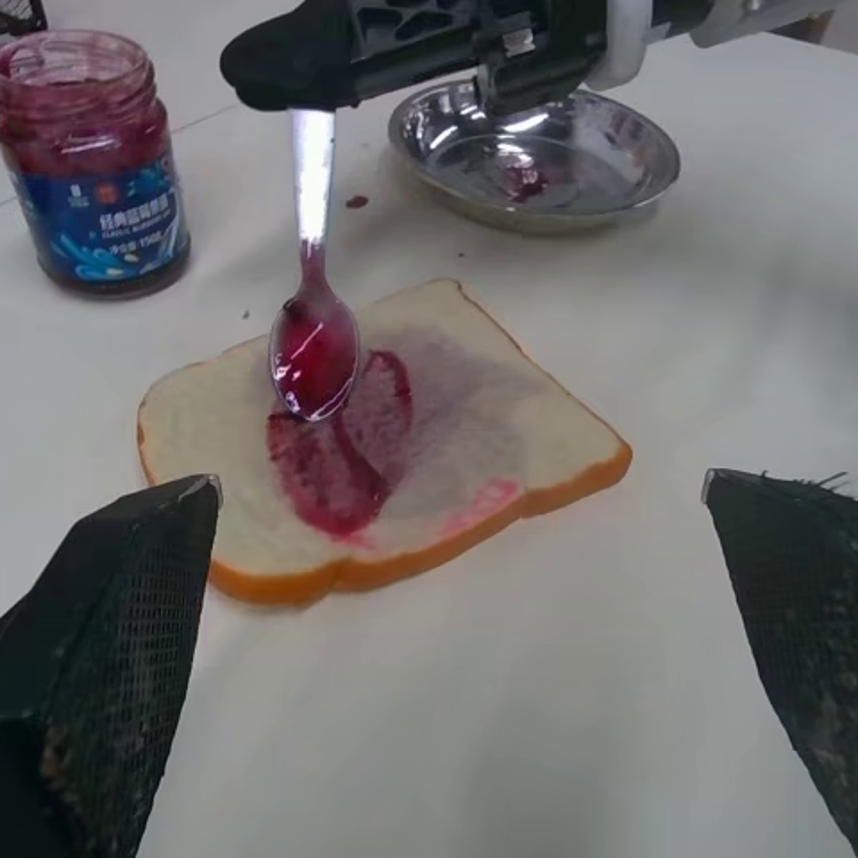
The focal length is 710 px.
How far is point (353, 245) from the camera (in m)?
0.311
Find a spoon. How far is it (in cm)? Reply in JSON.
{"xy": [313, 340], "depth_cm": 21.7}
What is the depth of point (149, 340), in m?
0.259
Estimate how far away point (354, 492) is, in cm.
20.1
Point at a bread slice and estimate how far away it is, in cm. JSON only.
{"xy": [456, 442], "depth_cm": 21.8}
